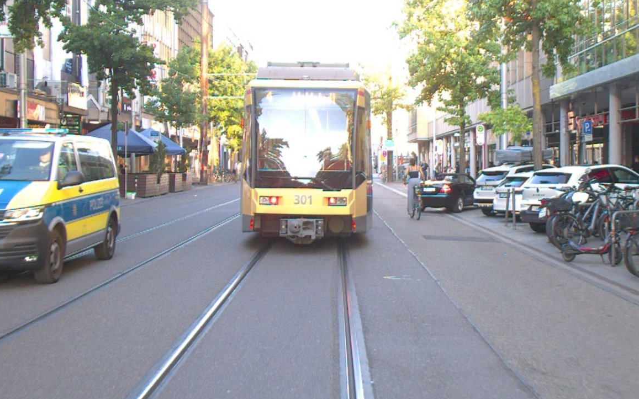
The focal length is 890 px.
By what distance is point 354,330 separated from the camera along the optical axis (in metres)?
8.56

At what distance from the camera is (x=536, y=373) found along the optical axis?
6.85 m

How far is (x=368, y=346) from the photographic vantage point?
7706mm

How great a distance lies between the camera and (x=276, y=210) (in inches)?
605

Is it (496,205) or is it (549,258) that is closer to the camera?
(549,258)

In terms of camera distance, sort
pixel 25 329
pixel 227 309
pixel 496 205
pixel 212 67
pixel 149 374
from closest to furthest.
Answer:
pixel 149 374, pixel 25 329, pixel 227 309, pixel 496 205, pixel 212 67

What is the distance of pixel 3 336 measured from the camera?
851 centimetres

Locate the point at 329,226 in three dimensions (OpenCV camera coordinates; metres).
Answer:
(0.18, 0.46, 16.11)

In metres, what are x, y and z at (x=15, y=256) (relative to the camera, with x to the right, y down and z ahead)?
(-3.82, 0.68, 11.45)

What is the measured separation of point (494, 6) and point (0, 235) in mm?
14857

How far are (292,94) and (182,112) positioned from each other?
4029 cm

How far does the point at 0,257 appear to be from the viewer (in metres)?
11.4

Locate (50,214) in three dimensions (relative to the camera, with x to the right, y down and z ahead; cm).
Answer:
(-349, 18, 1181)

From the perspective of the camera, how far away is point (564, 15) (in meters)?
23.1

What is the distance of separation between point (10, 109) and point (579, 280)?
24166 mm

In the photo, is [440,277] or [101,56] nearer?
[440,277]

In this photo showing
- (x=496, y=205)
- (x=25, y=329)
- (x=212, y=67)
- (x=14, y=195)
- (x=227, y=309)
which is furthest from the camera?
(x=212, y=67)

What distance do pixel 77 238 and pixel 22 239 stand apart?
1.36 meters

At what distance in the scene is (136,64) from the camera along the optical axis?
38997 millimetres

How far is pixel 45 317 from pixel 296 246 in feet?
26.4

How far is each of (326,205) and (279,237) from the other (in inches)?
108

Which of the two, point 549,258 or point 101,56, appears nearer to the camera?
point 549,258

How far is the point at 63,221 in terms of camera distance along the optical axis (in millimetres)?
12155
